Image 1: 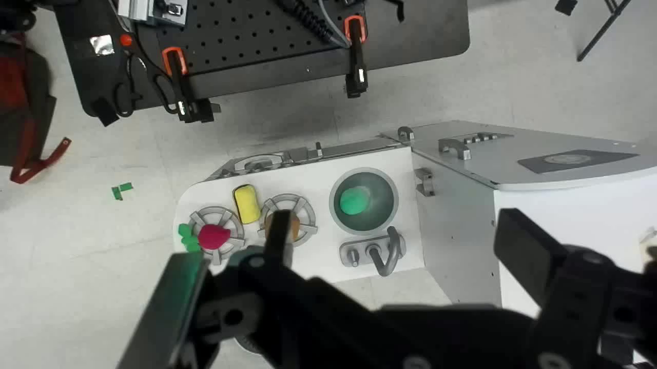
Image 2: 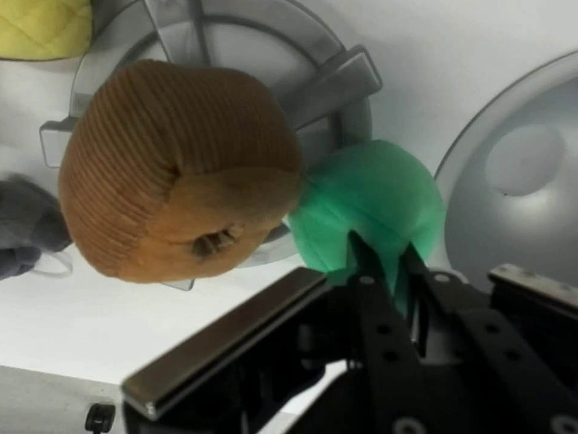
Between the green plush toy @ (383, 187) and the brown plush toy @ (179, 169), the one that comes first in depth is the brown plush toy.
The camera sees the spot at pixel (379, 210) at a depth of 0.151 meters.
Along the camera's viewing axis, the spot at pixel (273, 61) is 0.180 meters out.
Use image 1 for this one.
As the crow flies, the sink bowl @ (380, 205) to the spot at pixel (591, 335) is 0.816 meters.
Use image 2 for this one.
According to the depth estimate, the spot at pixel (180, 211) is 0.125 meters from the camera.
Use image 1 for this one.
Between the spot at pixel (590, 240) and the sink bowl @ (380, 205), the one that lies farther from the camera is the sink bowl @ (380, 205).
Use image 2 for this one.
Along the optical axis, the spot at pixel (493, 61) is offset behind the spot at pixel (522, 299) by 0.078 meters.
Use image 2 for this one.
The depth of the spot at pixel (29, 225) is 0.204 meters.
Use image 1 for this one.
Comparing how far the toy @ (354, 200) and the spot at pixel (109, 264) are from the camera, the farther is the spot at pixel (109, 264).
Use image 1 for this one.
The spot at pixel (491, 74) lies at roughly 1.301 meters from the camera.
